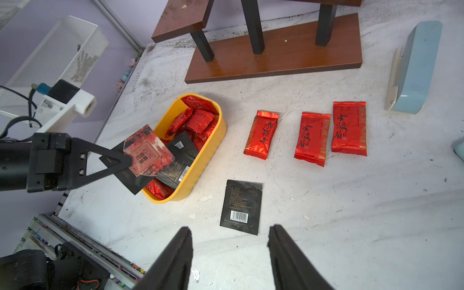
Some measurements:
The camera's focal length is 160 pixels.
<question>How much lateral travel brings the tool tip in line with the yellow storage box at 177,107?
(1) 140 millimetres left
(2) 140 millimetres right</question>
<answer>1</answer>
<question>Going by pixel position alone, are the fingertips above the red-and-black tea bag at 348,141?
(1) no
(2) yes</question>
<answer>1</answer>
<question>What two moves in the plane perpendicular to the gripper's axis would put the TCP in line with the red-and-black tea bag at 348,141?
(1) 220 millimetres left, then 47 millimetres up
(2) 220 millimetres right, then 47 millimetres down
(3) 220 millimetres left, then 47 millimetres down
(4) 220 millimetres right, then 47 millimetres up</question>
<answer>2</answer>
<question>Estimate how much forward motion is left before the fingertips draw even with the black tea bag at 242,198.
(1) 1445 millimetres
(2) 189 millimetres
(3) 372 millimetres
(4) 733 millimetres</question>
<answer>2</answer>
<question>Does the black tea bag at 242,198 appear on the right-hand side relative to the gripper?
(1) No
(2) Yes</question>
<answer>2</answer>
